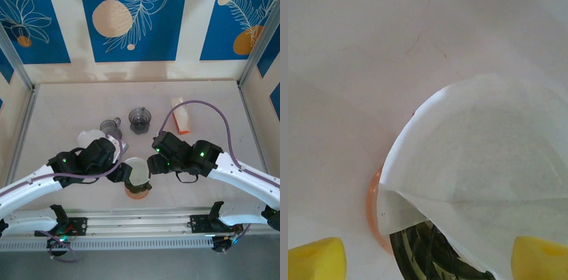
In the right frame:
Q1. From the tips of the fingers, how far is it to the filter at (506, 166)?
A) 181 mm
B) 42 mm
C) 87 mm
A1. C

